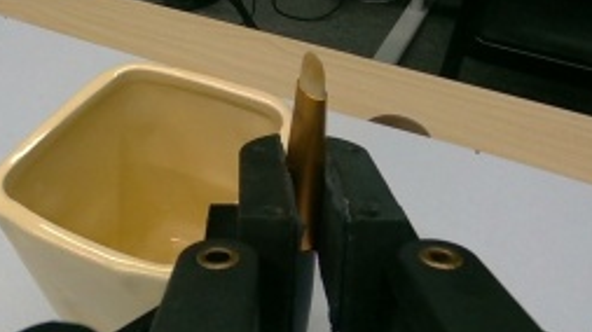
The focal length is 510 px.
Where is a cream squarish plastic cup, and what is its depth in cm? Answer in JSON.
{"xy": [104, 188], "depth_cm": 21.1}
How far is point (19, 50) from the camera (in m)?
0.409
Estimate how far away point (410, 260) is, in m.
0.068
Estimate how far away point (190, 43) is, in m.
0.449
